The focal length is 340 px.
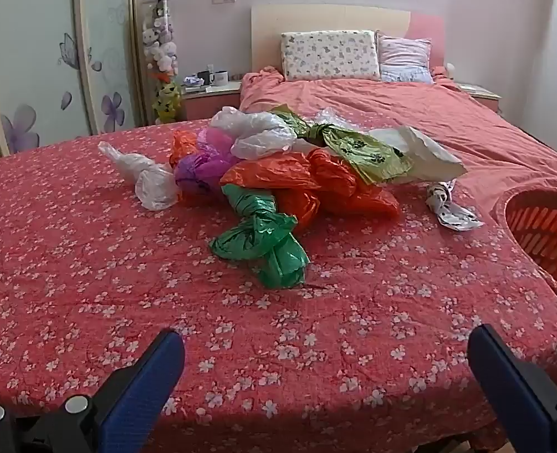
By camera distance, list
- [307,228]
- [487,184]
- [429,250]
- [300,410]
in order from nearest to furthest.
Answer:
[300,410]
[429,250]
[307,228]
[487,184]

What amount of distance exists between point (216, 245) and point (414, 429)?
0.23 m

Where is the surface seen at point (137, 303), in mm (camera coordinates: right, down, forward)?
(-117, 61, 258)

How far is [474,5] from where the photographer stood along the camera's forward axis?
2053 mm

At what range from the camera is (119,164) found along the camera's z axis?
410 millimetres

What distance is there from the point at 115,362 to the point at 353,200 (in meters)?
0.24

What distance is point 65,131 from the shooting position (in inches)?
55.26

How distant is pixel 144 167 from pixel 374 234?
0.970ft

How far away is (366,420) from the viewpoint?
0.19m

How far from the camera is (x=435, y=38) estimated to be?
85.49 inches

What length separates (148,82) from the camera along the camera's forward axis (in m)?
2.26

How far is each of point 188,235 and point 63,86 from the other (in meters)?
1.58

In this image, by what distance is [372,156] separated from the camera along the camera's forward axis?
0.33 meters

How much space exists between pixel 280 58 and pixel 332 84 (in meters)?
0.50

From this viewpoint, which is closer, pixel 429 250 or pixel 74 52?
pixel 429 250

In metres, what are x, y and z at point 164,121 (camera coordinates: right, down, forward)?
(-0.857, -0.766, 2.359)

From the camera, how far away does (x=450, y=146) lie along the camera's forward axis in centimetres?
119.1

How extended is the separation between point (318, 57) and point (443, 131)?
112.7 cm

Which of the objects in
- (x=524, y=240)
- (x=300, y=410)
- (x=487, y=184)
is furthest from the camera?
(x=487, y=184)

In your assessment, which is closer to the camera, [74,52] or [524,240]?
[524,240]

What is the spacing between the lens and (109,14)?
165.6cm

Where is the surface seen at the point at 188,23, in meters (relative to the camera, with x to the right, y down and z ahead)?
(-0.706, -1.473, 2.131)
